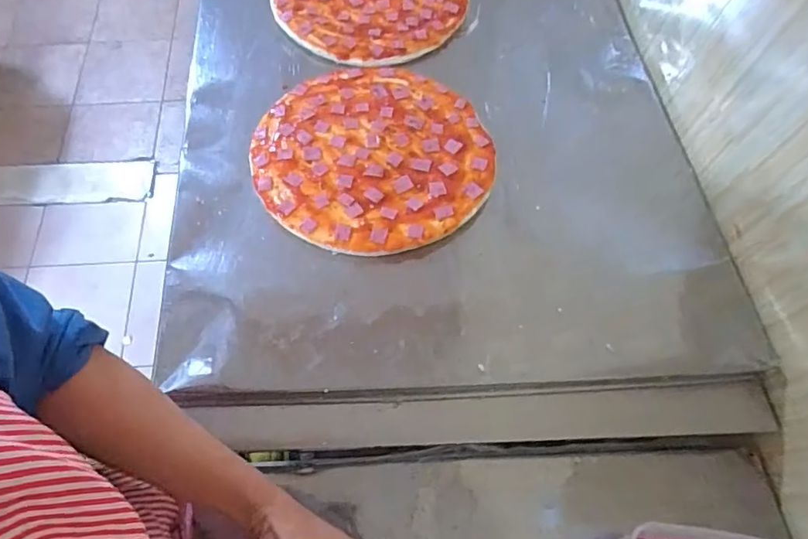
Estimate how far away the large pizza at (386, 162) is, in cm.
62.7
